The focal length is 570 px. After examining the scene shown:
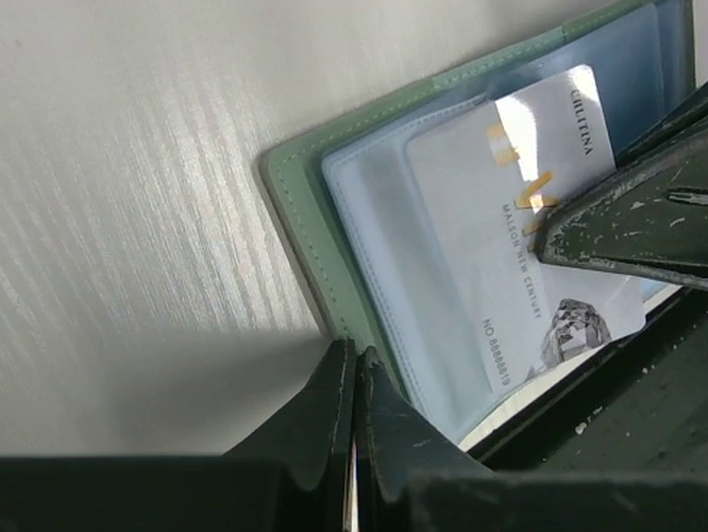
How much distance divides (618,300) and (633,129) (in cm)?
5.7

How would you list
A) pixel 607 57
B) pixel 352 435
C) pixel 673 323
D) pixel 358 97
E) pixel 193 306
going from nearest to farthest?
pixel 352 435
pixel 193 306
pixel 358 97
pixel 607 57
pixel 673 323

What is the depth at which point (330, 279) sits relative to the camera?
0.144 meters

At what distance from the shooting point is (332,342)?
144 millimetres

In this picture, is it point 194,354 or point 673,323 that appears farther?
point 673,323

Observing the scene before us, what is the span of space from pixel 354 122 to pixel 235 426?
0.265 ft

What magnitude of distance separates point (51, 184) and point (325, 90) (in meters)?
0.067

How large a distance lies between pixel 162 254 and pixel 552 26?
14.6cm

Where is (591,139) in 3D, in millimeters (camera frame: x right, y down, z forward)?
(67, -36, 161)

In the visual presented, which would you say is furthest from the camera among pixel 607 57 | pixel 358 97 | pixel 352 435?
pixel 607 57

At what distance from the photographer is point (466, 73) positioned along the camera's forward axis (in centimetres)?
15.9

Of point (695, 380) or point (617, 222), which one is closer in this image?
point (617, 222)

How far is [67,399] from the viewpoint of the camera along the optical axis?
115mm

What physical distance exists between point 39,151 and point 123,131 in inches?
0.65

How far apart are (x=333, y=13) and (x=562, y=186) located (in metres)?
0.078

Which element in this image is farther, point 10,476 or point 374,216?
point 374,216

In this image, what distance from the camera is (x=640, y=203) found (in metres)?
0.153

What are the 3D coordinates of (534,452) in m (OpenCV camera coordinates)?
(0.066, 0.068, 0.202)

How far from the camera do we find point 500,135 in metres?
0.152

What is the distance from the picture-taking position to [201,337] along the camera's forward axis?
130 millimetres

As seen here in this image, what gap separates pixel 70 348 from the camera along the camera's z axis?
114mm

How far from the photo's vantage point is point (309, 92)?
0.141 meters

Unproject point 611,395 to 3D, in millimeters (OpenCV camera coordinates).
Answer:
(103, 52, 224)
